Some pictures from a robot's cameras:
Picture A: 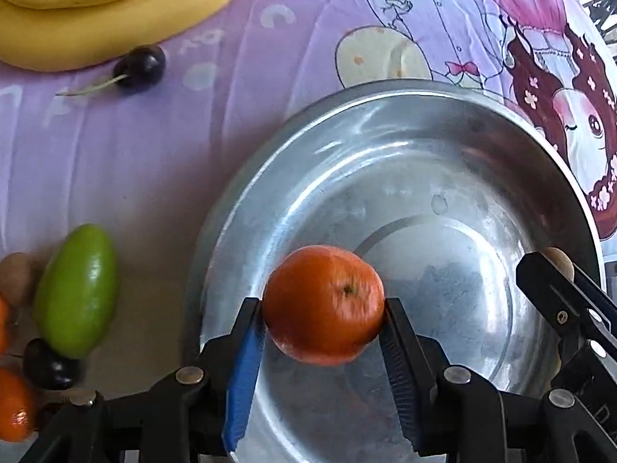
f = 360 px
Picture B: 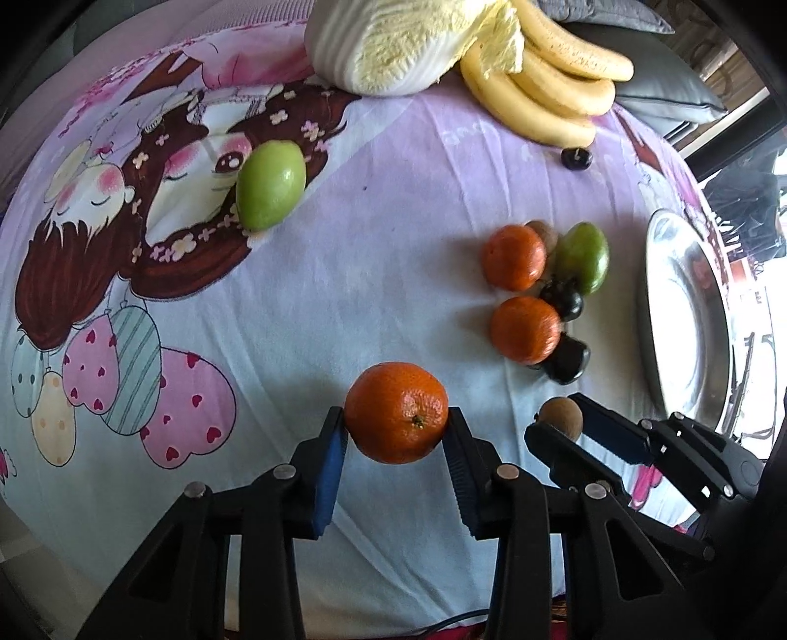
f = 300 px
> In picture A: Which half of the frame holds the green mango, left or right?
Left
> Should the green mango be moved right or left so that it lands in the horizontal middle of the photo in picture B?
Left
